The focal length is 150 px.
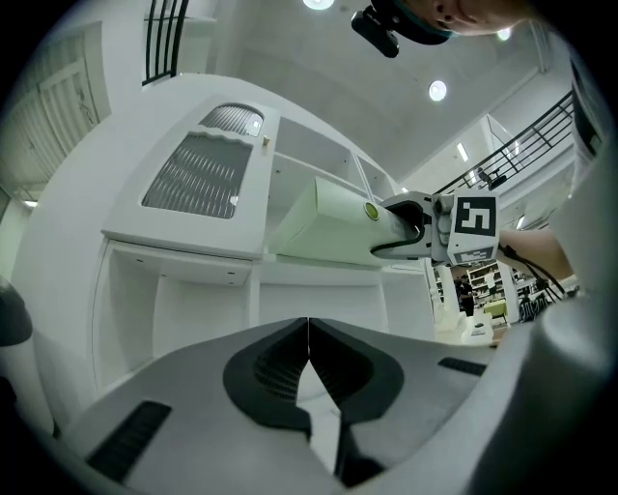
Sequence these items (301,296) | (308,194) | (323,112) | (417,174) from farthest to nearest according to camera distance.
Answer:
(417,174) > (323,112) > (301,296) > (308,194)

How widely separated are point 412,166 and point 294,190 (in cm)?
619.9

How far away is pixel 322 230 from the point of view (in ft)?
0.594

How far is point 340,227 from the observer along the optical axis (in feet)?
0.576

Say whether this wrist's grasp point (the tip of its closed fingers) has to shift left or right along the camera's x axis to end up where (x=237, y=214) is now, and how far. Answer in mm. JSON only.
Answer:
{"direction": "left", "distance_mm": 137}

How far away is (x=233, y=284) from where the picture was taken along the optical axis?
377 millimetres

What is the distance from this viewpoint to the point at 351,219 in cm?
16.8

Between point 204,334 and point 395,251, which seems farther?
point 204,334

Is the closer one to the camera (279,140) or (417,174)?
(279,140)

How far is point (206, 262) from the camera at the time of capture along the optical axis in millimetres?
205

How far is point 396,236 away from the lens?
208 millimetres

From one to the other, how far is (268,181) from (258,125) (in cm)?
26.5

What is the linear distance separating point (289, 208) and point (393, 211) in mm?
449

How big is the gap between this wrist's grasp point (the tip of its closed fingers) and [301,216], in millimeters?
118

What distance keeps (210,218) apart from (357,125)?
5326 mm

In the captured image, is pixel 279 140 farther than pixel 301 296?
Yes

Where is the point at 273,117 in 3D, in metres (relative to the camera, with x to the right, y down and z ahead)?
(-0.133, -0.492, 0.438)

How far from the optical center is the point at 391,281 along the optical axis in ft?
2.236

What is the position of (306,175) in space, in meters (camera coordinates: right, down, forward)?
(-0.008, -0.239, 0.456)

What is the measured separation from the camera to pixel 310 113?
1368mm

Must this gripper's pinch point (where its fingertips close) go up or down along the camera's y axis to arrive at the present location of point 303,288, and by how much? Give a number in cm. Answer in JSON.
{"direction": "down", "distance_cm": 10.1}

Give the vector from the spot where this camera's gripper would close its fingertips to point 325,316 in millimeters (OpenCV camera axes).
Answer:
(57, 214, 420)

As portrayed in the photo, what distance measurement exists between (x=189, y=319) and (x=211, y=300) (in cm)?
8.6

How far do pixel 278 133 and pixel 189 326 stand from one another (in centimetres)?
80.2

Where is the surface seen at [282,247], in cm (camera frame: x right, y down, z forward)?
(-4.5, 0.0, 24.4)

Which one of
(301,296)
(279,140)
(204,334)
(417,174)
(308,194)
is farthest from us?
(417,174)

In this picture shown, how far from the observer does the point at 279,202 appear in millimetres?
567
